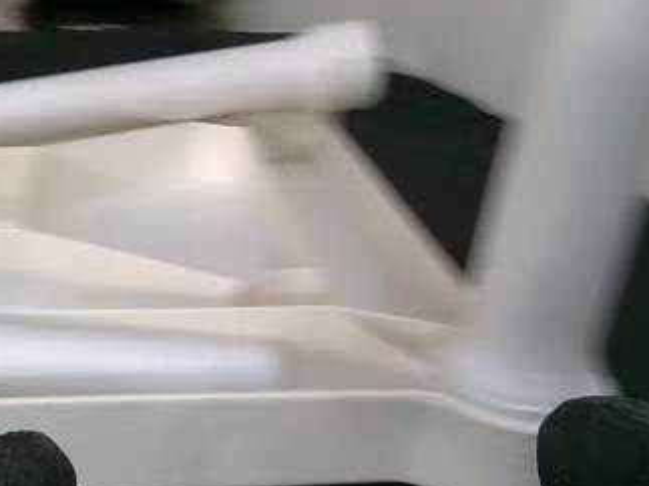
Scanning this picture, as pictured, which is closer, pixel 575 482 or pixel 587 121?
pixel 575 482

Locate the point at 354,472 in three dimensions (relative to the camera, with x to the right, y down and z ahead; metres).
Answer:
(0.009, 0.067, 0.236)

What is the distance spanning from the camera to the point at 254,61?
0.440 meters

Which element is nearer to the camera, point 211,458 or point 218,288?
point 211,458

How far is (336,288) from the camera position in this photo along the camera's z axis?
343 millimetres

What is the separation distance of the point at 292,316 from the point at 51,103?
215 millimetres

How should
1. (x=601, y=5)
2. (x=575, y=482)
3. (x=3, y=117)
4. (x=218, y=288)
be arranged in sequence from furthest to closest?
(x=3, y=117)
(x=218, y=288)
(x=601, y=5)
(x=575, y=482)

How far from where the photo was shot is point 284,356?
25.6 centimetres

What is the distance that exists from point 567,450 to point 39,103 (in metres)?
0.376

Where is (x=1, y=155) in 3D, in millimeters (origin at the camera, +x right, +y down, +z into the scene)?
(-151, -41, 388)

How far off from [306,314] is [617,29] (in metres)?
0.121

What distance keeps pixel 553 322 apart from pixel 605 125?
54mm

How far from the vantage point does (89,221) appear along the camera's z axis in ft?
1.238

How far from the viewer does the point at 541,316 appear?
0.236 meters

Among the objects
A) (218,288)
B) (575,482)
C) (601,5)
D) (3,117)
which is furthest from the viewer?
(3,117)

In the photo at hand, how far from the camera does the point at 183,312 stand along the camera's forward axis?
10.22 inches

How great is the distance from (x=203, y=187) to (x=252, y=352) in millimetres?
190

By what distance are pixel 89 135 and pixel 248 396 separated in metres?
0.245

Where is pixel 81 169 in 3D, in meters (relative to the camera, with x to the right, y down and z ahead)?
(-0.118, -0.036, 0.407)

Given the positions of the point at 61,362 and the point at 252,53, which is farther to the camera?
the point at 252,53

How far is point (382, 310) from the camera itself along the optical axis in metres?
0.340

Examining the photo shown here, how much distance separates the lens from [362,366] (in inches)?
10.34

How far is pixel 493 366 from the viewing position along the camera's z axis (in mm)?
243
